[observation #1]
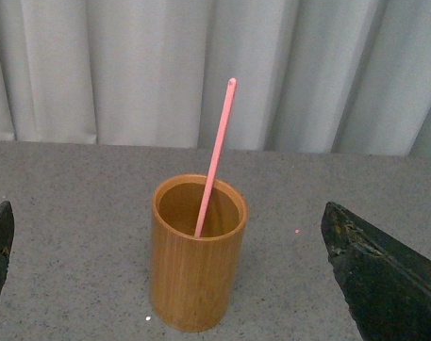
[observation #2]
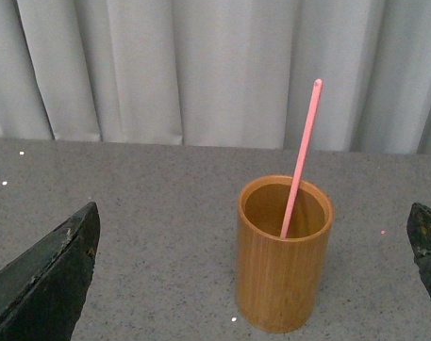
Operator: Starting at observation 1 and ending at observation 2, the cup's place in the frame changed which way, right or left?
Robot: right
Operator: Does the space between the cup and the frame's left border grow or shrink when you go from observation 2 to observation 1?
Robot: shrink
